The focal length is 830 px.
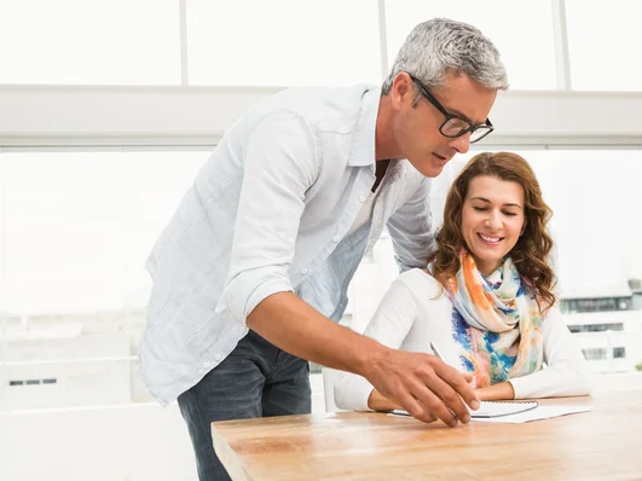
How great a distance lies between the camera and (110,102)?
4.67 meters

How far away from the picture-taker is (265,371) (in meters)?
1.52

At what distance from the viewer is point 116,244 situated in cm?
487

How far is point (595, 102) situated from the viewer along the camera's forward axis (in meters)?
5.31

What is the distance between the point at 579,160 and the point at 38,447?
3.77 metres

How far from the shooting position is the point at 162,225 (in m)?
4.89

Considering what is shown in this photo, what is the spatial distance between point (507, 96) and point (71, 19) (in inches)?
105

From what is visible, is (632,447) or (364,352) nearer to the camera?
(632,447)

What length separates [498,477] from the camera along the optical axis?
760 mm

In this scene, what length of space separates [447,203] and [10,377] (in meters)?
3.54

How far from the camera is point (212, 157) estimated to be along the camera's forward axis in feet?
4.97

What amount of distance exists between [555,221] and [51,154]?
316 centimetres

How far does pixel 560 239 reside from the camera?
17.8 feet

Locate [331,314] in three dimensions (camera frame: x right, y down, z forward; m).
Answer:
(0.02, 0.14, 1.61)

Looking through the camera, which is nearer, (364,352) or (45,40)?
(364,352)

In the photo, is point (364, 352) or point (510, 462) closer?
point (510, 462)

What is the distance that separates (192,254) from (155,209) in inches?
138

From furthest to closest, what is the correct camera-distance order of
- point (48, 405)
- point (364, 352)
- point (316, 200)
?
point (48, 405), point (316, 200), point (364, 352)

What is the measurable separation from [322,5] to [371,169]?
3.97m

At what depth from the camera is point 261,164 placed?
4.17 feet

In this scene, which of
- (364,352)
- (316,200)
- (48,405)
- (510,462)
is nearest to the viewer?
(510,462)

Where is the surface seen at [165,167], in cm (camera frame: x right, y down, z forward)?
(-92, -43, 490)

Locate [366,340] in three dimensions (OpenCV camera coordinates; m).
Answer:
(0.06, 0.13, 1.12)
